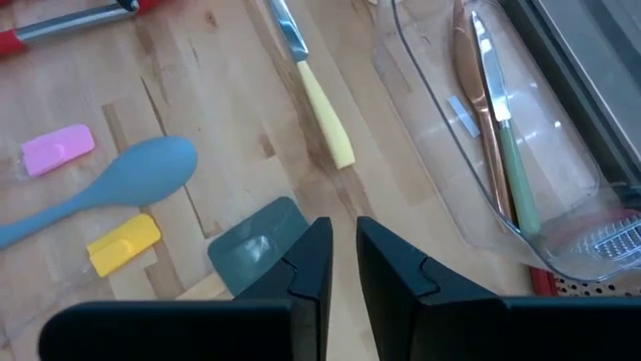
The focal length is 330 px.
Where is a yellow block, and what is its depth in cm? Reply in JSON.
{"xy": [121, 245], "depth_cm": 27.5}
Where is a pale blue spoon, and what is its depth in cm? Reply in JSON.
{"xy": [147, 173], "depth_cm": 28.7}
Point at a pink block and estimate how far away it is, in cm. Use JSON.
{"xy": [61, 145], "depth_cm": 29.0}
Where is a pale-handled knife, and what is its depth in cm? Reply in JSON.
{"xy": [337, 139], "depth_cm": 29.0}
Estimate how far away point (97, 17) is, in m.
0.303
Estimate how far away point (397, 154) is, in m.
0.302
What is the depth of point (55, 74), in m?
0.306
